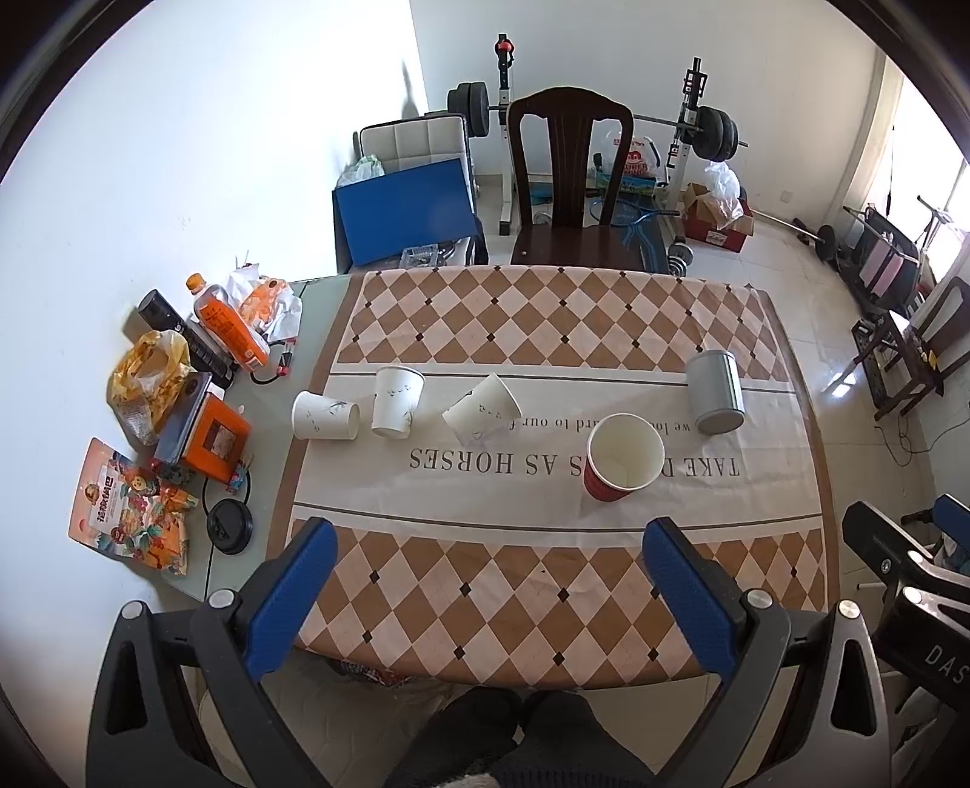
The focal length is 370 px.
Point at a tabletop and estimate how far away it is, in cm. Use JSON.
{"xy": [316, 316], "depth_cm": 68.6}
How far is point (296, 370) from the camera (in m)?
0.62
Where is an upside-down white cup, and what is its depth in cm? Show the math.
Position in the image: (398, 402)
Endpoints: (386, 436), (403, 367)
Size in pixels = √((403 - 386)² + (436 - 367)²) = 71 px
Physical size ≈ 10.0 cm
Distance from the camera = focal length × physical size / size in pixels = 370 × 10.0 / 71 = 52.1 cm
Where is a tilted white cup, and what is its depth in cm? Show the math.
Position in the image: (482, 410)
Endpoints: (455, 435), (511, 393)
Size in pixels = √((511 - 455)² + (435 - 393)²) = 70 px
Physical size ≈ 9.1 cm
Distance from the camera = focal length × physical size / size in pixels = 370 × 9.1 / 70 = 48.1 cm
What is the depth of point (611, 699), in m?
0.83
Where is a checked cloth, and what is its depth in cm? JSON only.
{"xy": [546, 316], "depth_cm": 63.0}
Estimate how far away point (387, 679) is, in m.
0.71
